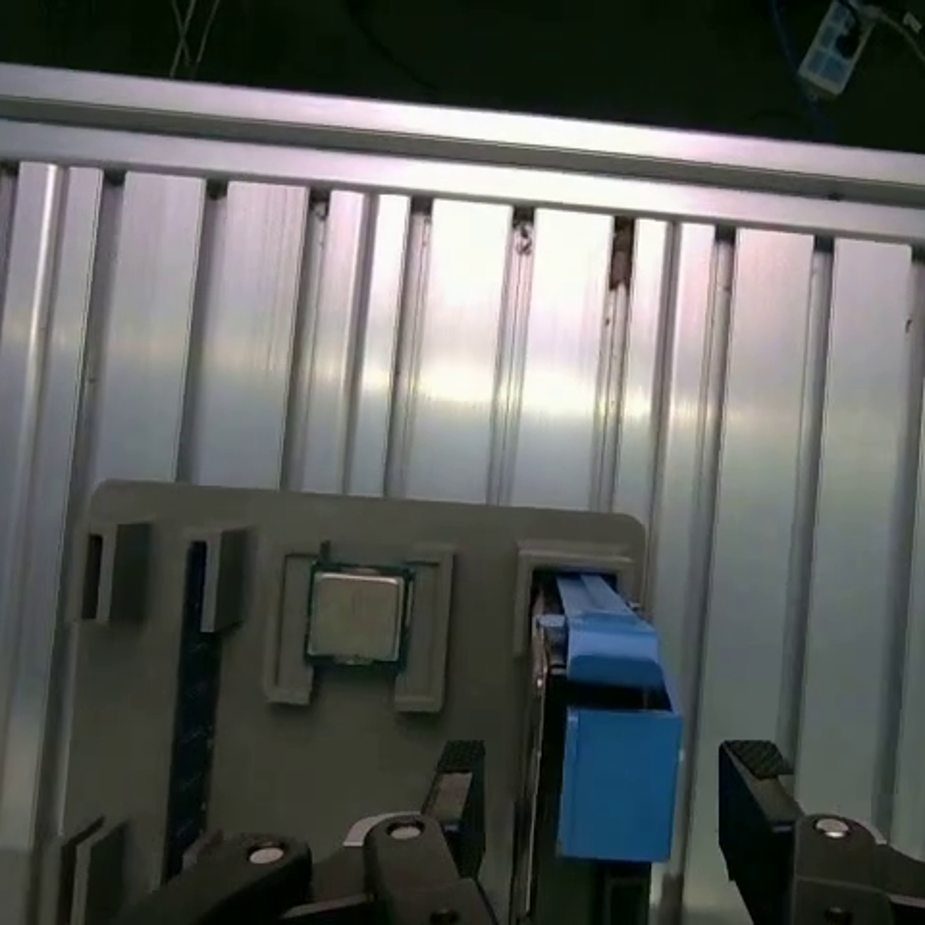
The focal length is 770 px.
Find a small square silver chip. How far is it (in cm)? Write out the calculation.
Pixel: (359, 606)
Edges: (311, 613), (400, 621)
Apparent size = sqrt((400 - 311)^2 + (621 - 613)^2) = 89 px
Physical size ≈ 3.2 cm
Depth = focal length * physical size / apparent size = 770 * 3.2 / 89 = 27.7 cm
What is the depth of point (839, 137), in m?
1.160
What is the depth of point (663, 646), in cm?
29.5
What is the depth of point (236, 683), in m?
0.282
